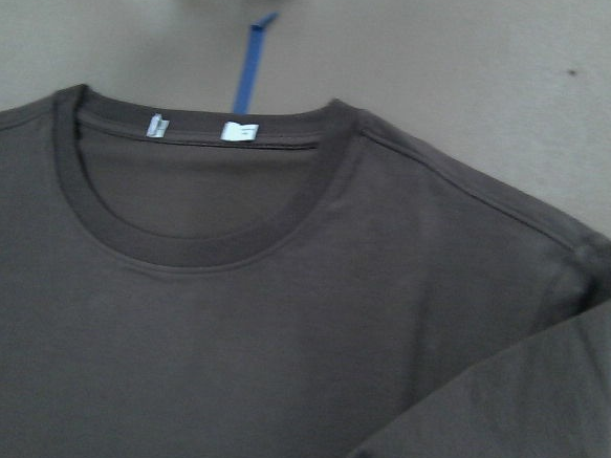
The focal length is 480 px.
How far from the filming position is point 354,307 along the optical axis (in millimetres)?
254

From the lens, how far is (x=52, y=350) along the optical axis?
274 mm

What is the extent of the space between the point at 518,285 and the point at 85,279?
24.0cm

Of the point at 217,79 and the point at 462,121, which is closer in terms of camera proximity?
the point at 462,121

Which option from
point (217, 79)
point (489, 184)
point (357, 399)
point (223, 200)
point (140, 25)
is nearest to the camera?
point (357, 399)

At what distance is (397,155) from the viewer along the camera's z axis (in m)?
0.274

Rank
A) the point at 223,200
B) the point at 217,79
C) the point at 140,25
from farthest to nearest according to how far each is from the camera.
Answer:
the point at 140,25 → the point at 217,79 → the point at 223,200

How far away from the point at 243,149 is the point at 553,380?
8.03 inches

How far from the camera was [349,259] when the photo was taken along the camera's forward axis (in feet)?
0.858

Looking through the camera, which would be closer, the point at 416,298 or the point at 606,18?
the point at 416,298

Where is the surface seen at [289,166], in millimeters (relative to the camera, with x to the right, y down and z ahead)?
(-9, -37, 283)

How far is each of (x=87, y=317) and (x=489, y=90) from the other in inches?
10.39

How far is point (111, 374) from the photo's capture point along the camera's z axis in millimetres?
265

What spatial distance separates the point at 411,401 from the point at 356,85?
18.1 centimetres

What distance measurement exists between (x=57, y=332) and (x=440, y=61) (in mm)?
273

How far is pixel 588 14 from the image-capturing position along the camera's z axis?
0.281m

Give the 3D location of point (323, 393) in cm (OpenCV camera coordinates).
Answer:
(0.9, 8.3, 24.4)

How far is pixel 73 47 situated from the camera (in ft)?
1.104

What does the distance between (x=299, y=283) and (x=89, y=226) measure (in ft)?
0.443

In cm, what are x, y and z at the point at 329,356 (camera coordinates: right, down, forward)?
(1.2, 6.6, 24.9)

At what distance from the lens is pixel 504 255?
0.249m

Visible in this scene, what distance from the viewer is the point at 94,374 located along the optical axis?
266mm

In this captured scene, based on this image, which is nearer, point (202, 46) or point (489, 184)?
point (489, 184)
